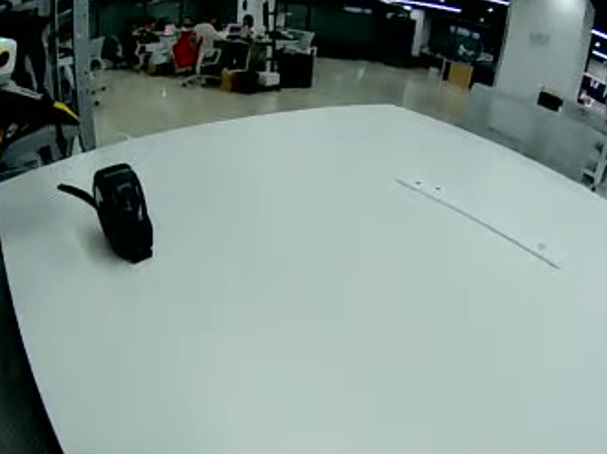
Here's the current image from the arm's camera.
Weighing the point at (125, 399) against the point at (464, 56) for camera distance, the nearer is the point at (125, 399).
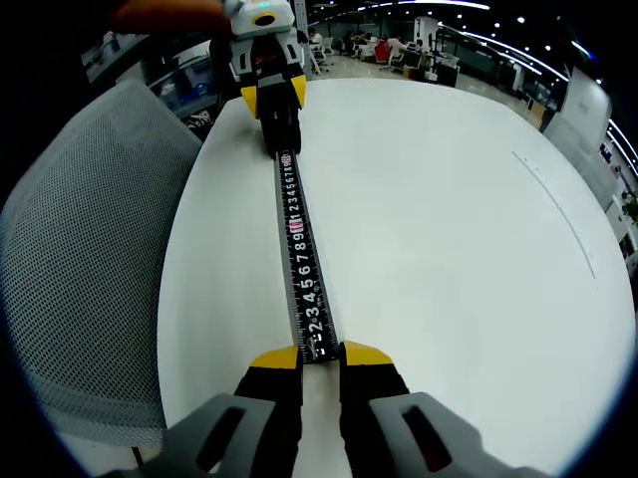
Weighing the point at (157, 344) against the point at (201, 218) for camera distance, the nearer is the point at (157, 344).
